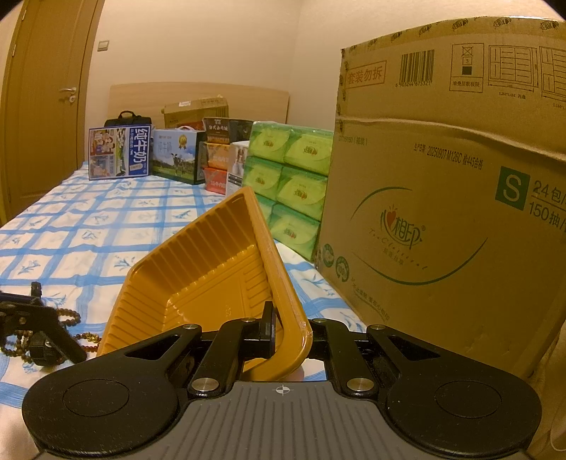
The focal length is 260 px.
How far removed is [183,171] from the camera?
93.9 centimetres

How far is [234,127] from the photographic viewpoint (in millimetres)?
777

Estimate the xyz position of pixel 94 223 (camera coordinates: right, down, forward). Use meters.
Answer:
(-0.465, -0.050, 0.533)

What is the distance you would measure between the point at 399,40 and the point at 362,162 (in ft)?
0.590

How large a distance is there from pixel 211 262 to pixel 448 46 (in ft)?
1.260

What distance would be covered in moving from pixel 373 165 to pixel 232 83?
178.4 centimetres

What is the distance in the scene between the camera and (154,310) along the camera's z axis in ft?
1.001

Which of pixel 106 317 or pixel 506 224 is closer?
pixel 506 224

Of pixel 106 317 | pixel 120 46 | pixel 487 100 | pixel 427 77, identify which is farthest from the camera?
pixel 120 46

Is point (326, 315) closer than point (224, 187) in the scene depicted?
Yes

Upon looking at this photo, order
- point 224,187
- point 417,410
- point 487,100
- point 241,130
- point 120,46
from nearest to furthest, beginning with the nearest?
1. point 417,410
2. point 487,100
3. point 241,130
4. point 224,187
5. point 120,46

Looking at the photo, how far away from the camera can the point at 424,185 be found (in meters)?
0.238

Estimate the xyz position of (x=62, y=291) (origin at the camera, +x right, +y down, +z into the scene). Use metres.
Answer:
(-0.349, 0.075, 0.305)

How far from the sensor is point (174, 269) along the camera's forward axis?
34.2cm

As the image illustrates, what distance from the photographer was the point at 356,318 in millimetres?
362

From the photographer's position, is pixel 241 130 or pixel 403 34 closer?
pixel 403 34

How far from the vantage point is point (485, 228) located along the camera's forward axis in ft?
0.575

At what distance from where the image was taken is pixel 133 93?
1396 mm

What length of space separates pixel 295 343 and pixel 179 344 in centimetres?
4.1

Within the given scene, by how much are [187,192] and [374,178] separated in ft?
2.251

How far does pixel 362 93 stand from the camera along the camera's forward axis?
1.042ft

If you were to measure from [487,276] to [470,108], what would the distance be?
149mm

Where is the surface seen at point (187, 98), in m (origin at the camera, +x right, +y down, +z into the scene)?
(-0.658, -1.003, 1.550)
